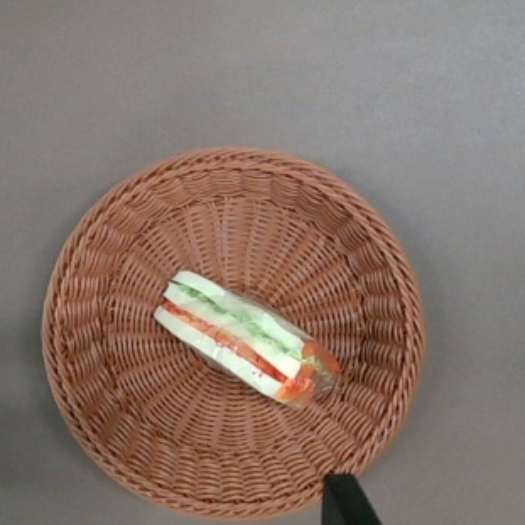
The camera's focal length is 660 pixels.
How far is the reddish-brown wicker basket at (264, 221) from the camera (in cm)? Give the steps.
True size ≈ 29.3 cm
Edges: (43, 333), (422, 333)
Size in pixels = 422 - 43 = 379 px
Depth = focal length · true size / size in pixels = 660 · 29.3 / 379 = 51.0 cm
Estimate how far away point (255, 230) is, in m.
0.534
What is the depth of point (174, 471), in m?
0.539
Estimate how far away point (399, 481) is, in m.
0.572
